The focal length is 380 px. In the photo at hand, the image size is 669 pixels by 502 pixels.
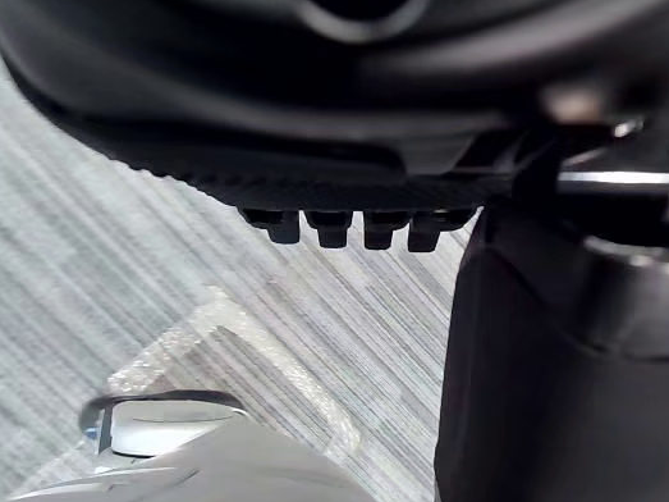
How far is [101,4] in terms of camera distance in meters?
0.04

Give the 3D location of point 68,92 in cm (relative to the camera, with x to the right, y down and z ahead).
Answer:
(-3.7, -2.2, 5.8)

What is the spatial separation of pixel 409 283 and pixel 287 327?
0.727 ft

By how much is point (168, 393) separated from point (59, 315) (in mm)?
166

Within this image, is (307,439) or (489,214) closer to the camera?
(489,214)

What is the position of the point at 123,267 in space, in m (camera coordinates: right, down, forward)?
(-0.279, 0.023, 0.530)

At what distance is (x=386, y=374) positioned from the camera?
23.43 inches

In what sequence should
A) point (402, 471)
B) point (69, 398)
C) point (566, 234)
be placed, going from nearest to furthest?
point (566, 234)
point (69, 398)
point (402, 471)

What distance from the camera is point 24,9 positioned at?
0.04 metres

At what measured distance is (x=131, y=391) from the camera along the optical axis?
1.655 ft

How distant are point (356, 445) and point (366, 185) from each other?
582 mm

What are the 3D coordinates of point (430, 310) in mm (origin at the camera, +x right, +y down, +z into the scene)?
(166, 104, 644)

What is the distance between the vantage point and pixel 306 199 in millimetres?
78

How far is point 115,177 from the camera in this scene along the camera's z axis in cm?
54.9

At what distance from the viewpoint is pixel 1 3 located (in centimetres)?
4.6

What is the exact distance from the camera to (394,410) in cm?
58.5

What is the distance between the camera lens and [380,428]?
22.55 inches

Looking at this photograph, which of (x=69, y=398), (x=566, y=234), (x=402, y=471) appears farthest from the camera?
(x=402, y=471)

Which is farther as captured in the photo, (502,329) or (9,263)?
(9,263)

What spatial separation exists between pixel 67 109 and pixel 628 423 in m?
0.09

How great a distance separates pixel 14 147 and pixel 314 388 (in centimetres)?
50.2

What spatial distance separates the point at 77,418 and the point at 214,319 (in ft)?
0.65
